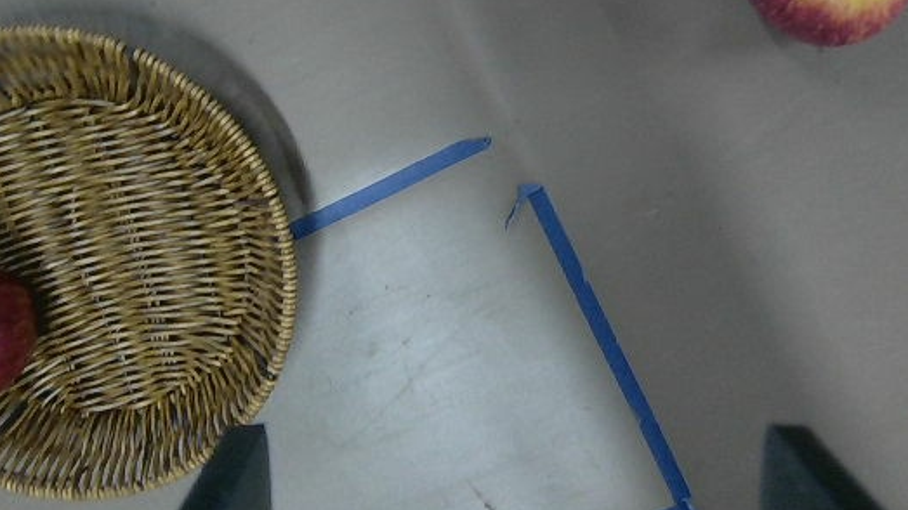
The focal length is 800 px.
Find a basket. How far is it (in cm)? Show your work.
Pixel: (51, 156)
Edge pixels: (84, 33), (84, 496)
Apparent span = 496 − 33 = 463 px
Actual span ≈ 25.5 cm
Depth = focal length × actual span ÷ apparent span = 800 × 25.5 ÷ 463 = 44.1 cm
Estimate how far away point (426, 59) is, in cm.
43.9
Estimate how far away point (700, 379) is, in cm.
45.7
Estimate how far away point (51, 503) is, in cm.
49.5
